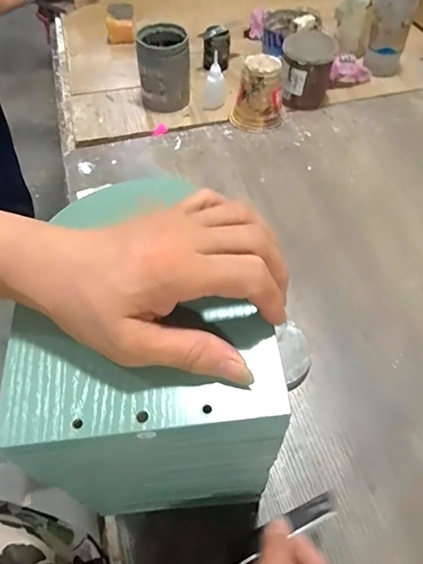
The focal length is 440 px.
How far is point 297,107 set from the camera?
30.01 inches

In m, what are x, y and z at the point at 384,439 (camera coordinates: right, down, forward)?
(0.175, 0.160, 0.446)

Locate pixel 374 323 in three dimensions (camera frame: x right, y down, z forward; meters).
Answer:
(0.193, 0.049, 0.519)

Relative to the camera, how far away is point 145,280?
0.207m

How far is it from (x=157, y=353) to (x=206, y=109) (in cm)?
64.8

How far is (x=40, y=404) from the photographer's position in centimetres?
22.2

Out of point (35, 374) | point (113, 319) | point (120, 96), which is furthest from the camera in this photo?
point (120, 96)

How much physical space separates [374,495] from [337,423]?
7.2 cm

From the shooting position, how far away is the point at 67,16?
96.9cm

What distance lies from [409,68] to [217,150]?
44.7 centimetres

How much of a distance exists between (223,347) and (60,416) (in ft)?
0.288

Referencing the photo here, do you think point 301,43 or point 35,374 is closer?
point 35,374

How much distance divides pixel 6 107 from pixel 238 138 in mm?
1961

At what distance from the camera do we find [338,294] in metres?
0.536

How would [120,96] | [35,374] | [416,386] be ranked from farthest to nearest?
[120,96] > [416,386] > [35,374]

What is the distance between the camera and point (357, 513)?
0.409 m

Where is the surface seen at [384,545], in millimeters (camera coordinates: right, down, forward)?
(156, 237, 395)

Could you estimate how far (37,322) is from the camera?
243 millimetres

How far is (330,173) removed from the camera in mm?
662

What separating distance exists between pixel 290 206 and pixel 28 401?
0.477 meters

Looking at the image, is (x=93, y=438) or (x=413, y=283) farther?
(x=413, y=283)

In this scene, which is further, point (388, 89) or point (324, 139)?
point (388, 89)

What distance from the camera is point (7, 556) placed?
0.329 m
